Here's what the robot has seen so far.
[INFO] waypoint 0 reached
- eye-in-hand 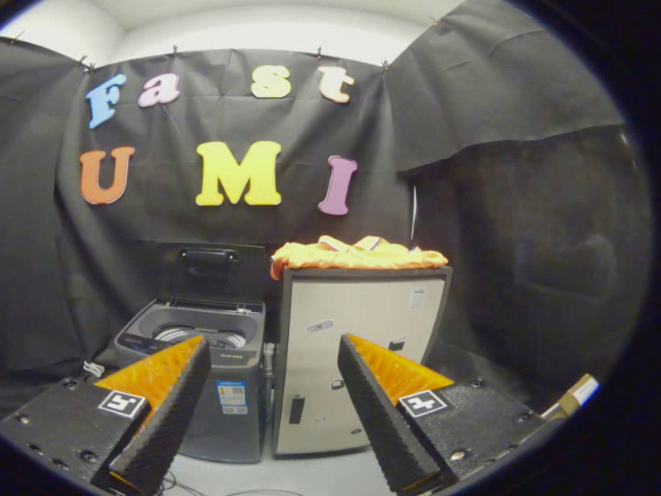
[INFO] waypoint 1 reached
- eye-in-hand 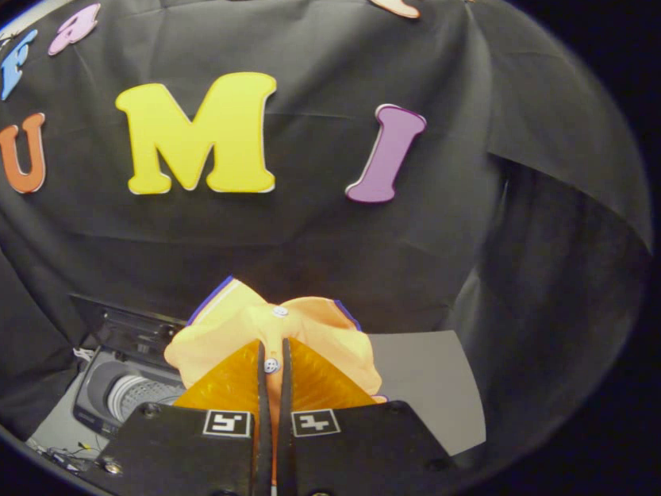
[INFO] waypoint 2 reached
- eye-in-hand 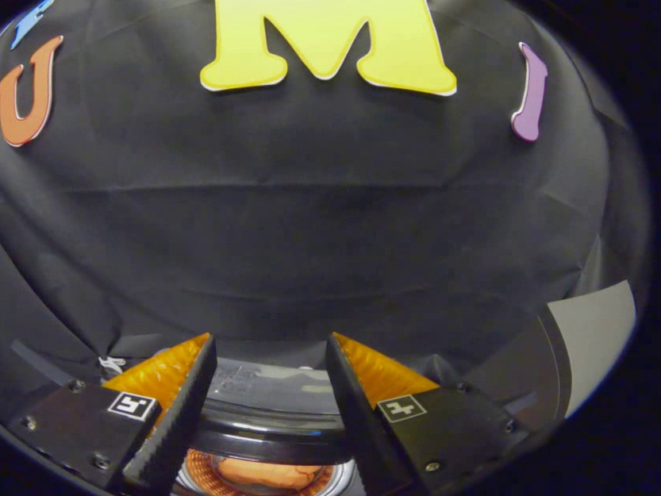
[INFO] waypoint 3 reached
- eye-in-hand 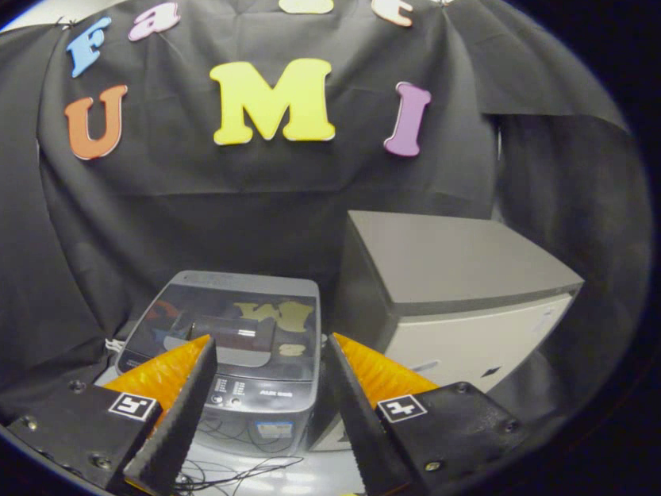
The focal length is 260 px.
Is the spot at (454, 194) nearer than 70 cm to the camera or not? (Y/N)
Y
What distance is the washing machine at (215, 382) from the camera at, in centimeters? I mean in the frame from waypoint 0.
48.8 cm
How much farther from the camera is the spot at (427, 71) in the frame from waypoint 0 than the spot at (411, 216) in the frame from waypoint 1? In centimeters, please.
15.0 cm
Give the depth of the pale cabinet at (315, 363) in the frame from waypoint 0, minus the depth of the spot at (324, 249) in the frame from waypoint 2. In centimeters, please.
16.3 cm
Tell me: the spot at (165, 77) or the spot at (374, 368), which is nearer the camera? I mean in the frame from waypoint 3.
the spot at (374, 368)
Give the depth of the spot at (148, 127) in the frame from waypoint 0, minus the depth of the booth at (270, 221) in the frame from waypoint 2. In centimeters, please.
45.6 cm
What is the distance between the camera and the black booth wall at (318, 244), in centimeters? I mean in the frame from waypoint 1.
66.8 cm
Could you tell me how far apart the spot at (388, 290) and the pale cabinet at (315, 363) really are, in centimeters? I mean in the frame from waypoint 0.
26.0 cm
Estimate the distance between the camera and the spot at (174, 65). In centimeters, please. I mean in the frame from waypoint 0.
76.0 cm
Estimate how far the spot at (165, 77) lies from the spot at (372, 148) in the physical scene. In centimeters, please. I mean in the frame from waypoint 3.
31.7 cm
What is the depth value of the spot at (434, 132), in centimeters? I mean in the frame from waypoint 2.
28.7 cm
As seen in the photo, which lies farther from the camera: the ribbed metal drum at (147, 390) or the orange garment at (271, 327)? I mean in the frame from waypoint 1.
the ribbed metal drum
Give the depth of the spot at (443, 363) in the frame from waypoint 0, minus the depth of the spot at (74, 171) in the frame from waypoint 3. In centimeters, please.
75.0 cm
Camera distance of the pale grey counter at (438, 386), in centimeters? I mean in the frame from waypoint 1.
48.6 cm
